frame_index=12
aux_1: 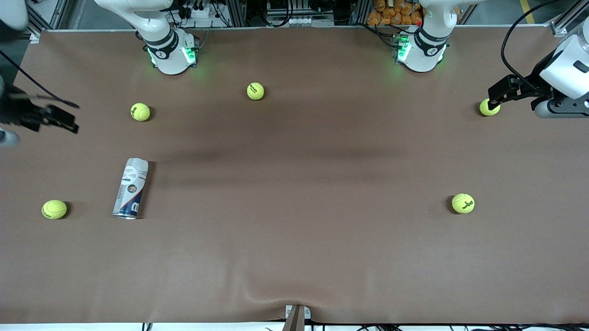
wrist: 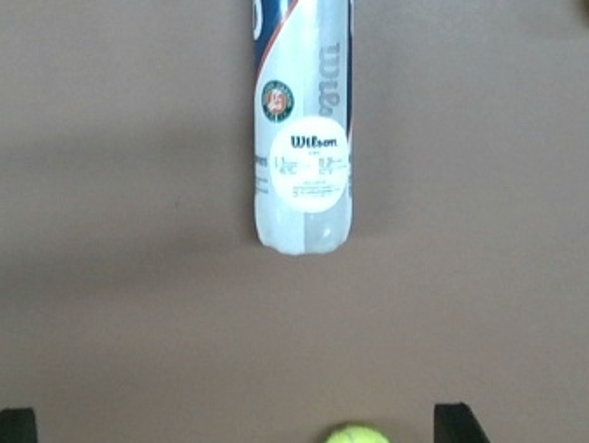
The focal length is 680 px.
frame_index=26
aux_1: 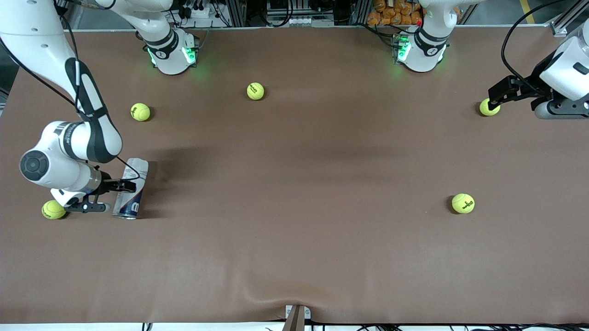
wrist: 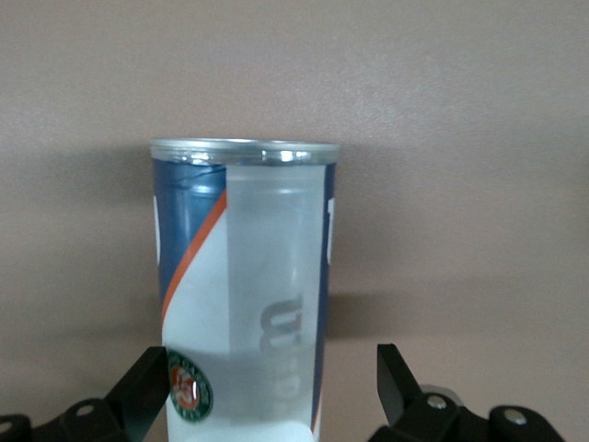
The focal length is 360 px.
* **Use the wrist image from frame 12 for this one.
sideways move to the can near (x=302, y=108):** 2.8 centimeters right
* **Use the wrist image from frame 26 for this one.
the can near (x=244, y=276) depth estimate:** 12.7 centimeters
